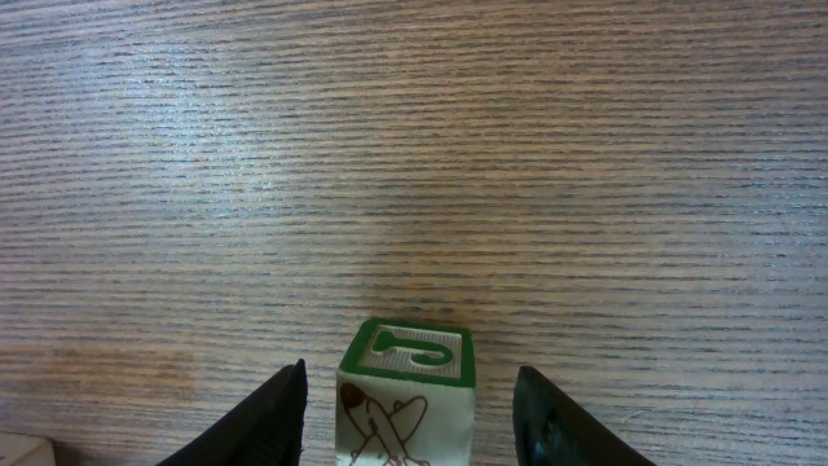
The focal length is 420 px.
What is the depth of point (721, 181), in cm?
10.0
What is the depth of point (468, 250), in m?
0.11
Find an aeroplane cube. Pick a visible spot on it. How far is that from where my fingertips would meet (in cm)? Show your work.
Where the fingertips would meet: at (409, 386), depth ≈ 9.5 cm
Aeroplane cube: at (406, 382), depth ≈ 8.6 cm
Forward = object depth − fingertip depth = 8.6 − 9.5 = -0.9 cm
Right of the fingertips ≈ 0.0 cm
Down from the fingertips ≈ -0.4 cm
Straight-line distance = √(forward² + right² + down²) = √((-0.9)² + 0.0² + (-0.4)²) = 1.0 cm
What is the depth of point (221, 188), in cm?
11.7
